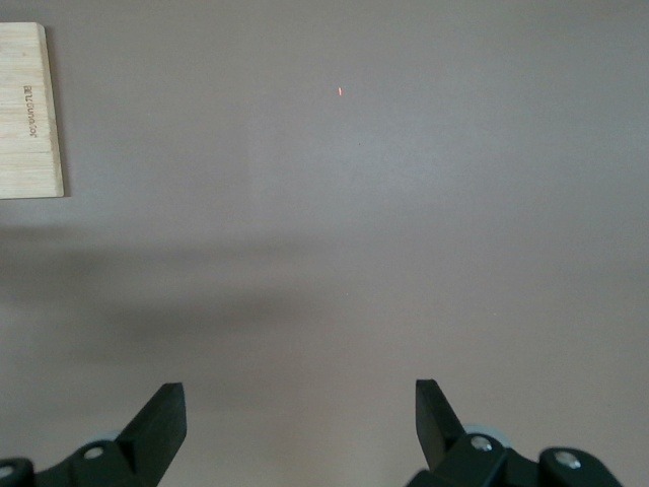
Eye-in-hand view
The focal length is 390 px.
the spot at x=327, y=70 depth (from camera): 560 mm
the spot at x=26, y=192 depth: 560 mm
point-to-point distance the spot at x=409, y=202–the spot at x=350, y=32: 256 mm
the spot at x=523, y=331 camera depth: 613 mm
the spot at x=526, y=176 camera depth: 583 mm
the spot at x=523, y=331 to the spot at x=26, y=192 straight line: 773 mm
